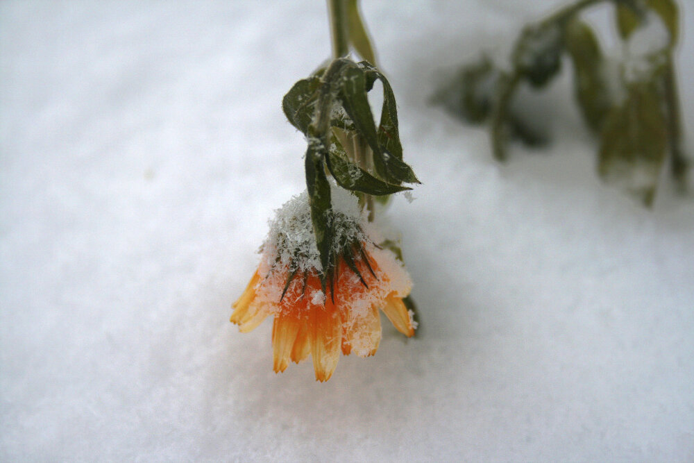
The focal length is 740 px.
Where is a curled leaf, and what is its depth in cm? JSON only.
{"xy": [636, 141], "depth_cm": 23.7}
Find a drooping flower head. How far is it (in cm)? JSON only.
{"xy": [323, 291], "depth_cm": 16.9}
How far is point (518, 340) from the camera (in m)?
0.19
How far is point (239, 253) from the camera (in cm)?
20.8
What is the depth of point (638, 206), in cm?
23.3
